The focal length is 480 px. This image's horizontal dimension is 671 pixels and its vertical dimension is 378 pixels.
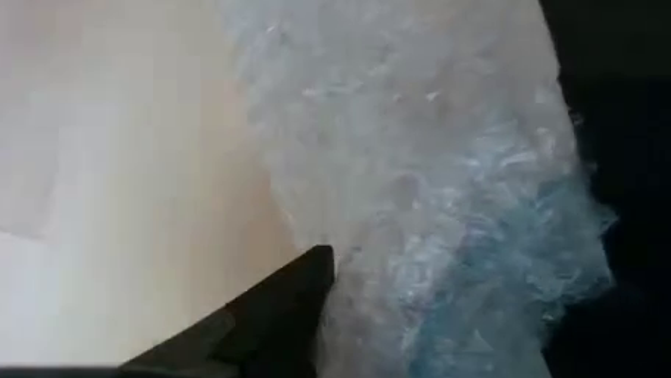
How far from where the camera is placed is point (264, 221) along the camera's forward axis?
0.605 feet

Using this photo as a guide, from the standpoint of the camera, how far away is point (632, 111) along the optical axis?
60 mm

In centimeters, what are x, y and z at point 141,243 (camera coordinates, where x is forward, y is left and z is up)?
(18.2, 6.9, -2.0)

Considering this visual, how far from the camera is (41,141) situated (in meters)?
0.18

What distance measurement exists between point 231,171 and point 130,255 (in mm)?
47

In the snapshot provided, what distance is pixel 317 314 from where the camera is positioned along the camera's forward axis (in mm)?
88

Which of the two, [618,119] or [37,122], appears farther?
[37,122]

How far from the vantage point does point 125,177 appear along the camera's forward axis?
0.18 meters

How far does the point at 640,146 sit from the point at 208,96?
5.98 inches

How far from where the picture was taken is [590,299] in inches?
2.97

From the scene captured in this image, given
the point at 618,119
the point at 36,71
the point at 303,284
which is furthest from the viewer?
the point at 36,71

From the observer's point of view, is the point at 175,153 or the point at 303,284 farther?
the point at 175,153

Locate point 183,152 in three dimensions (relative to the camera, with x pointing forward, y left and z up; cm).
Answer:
(18.2, 5.5, 1.4)

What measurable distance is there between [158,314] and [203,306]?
1.6 centimetres

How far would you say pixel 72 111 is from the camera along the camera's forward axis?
0.18 m

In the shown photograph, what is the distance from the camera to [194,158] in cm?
18.2

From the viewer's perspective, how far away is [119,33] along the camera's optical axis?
0.18m

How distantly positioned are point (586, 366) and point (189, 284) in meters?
0.14

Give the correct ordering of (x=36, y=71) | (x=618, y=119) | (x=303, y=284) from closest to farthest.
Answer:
(x=618, y=119), (x=303, y=284), (x=36, y=71)

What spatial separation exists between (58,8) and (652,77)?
188mm

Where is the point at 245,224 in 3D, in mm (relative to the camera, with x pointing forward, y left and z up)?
(184, 33, -13)

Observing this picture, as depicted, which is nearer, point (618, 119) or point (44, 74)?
point (618, 119)

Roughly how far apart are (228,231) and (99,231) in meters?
0.04
